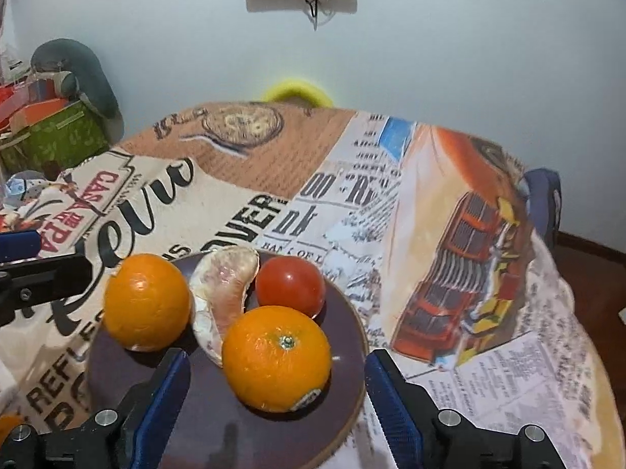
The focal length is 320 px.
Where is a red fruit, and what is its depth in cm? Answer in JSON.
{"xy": [289, 281], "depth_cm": 20.6}
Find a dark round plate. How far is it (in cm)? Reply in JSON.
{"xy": [223, 447], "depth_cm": 16.6}
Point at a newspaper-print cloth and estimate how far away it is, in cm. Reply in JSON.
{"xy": [410, 214], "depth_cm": 30.7}
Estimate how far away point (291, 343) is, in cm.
16.7
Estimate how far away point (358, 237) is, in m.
0.303
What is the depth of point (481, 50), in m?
0.746
